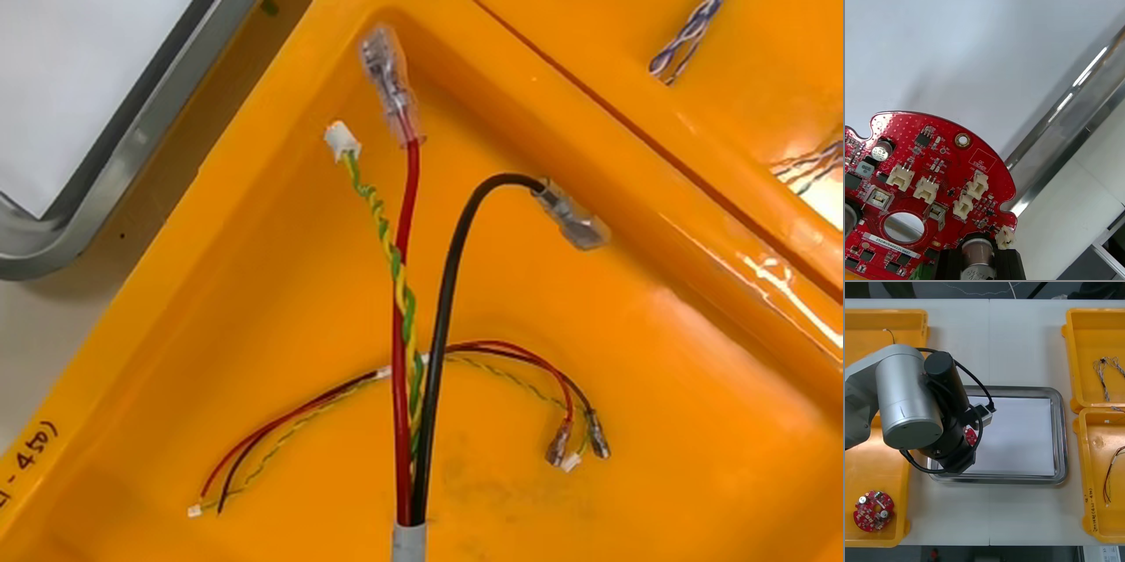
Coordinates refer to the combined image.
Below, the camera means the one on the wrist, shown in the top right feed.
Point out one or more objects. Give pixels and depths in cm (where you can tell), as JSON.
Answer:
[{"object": "round red circuit board", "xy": [932, 177]}, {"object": "metal tray", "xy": [1078, 114], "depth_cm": 17.4}]

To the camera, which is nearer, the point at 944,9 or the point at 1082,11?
the point at 944,9

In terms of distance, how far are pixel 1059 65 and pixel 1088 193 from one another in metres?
0.131

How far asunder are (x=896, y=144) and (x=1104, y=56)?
17.1 cm

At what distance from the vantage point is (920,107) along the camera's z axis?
0.527 ft

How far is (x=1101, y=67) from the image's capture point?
0.592 ft

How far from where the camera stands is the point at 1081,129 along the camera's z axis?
167 millimetres

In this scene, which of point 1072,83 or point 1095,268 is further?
point 1095,268

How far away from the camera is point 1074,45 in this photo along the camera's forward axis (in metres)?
0.176

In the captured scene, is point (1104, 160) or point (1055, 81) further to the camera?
point (1104, 160)

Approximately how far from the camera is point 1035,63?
172 millimetres

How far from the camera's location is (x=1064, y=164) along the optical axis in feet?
0.559

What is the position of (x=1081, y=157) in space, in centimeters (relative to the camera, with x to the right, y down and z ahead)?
(9.0, 1.6, 21.3)

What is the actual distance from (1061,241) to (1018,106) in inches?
6.32

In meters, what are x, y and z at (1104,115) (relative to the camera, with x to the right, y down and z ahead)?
(0.086, -0.017, 0.167)

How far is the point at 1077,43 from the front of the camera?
0.176 m

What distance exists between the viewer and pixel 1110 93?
0.166 metres

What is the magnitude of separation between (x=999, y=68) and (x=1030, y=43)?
0.095 feet
